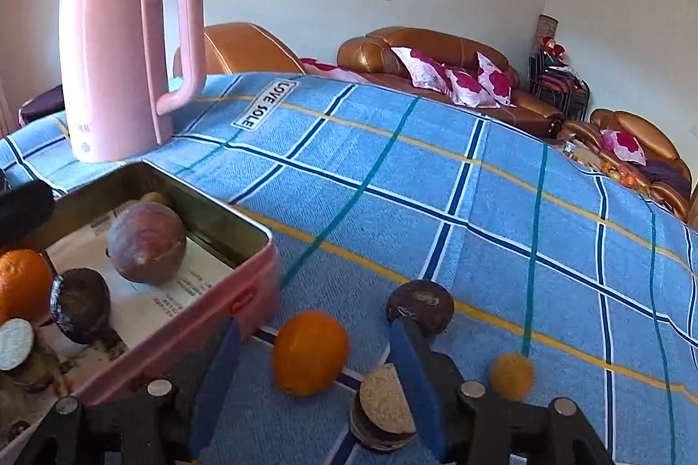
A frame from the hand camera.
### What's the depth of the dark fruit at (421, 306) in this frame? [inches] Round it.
7 in

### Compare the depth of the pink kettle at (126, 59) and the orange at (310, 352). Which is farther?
the pink kettle

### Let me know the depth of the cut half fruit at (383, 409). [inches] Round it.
5 in

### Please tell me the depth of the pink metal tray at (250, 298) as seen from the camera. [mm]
154 mm

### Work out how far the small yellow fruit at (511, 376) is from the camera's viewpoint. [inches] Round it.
5 in

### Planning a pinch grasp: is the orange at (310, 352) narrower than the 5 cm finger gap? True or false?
true

